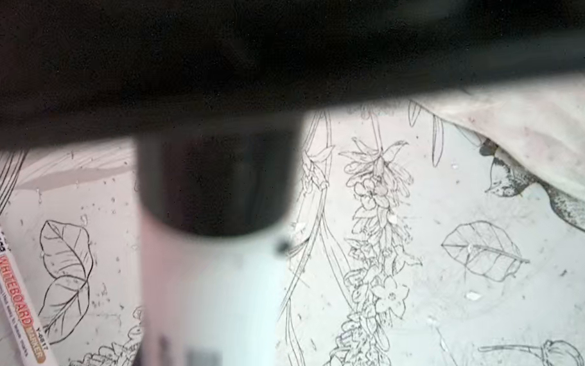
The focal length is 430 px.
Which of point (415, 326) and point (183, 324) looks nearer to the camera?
point (183, 324)

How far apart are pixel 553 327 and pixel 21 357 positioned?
0.293 m

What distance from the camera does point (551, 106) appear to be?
1.141ft

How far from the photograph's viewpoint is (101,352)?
23.5 centimetres

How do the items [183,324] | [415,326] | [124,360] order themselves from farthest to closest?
1. [415,326]
2. [124,360]
3. [183,324]

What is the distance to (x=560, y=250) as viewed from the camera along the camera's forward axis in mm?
315

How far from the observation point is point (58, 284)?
0.784 ft

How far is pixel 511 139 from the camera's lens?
32.7 cm

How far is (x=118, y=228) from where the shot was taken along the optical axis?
0.257 m

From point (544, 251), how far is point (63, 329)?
0.287 metres

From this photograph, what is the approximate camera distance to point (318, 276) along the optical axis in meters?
0.275

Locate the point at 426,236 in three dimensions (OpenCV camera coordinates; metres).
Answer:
(0.077, 0.027, 0.299)

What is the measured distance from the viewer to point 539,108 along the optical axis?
1.133 ft

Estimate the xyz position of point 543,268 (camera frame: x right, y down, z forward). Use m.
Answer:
(0.143, 0.043, 0.309)

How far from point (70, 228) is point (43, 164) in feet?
0.149

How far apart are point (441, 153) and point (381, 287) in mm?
100

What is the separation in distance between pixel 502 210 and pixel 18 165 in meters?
0.312

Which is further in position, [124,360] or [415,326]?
[415,326]

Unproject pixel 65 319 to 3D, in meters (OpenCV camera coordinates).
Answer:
(-0.126, 0.071, 0.235)

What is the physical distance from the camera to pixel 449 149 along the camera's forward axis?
325mm

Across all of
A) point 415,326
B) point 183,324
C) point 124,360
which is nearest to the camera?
point 183,324

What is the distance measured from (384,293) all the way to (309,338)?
0.052m
